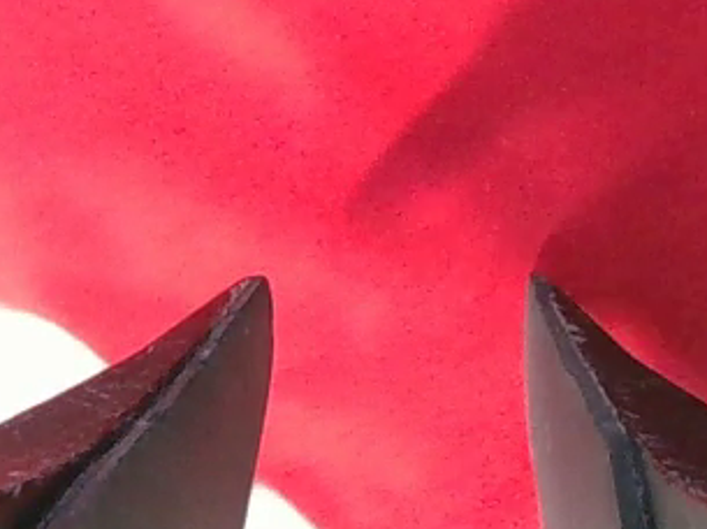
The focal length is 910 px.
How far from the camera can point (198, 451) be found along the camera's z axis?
106mm

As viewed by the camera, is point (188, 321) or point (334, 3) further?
point (334, 3)

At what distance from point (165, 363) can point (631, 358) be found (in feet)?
0.178

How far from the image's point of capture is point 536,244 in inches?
5.84

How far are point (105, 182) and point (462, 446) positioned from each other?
8.8 centimetres

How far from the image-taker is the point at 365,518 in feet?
0.643

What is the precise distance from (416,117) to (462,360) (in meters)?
0.047

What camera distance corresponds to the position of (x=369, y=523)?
196 millimetres

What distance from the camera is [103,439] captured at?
0.086 metres

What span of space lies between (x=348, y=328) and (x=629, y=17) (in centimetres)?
8.0

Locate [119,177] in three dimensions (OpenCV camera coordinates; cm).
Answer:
(-4.6, -1.8, 18.5)

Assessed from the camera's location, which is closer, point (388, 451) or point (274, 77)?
point (274, 77)

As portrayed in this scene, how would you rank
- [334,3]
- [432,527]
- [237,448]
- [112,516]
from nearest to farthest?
1. [112,516]
2. [237,448]
3. [334,3]
4. [432,527]

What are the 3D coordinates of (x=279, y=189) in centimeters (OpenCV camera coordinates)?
(-1.4, -1.4, 17.0)

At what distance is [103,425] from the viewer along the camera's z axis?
0.089 m

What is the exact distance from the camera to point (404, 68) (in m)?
0.149

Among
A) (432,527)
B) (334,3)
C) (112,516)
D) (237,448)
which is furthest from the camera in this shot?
(432,527)

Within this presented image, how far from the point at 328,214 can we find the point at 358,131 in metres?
0.018

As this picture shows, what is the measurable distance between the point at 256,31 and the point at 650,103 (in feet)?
0.228

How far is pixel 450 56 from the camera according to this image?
144mm

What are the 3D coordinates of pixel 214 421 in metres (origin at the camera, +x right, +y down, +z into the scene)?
(-0.016, 0.019, 0.113)

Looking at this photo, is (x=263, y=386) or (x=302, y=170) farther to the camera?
(x=302, y=170)

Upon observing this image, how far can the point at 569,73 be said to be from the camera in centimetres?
13.3
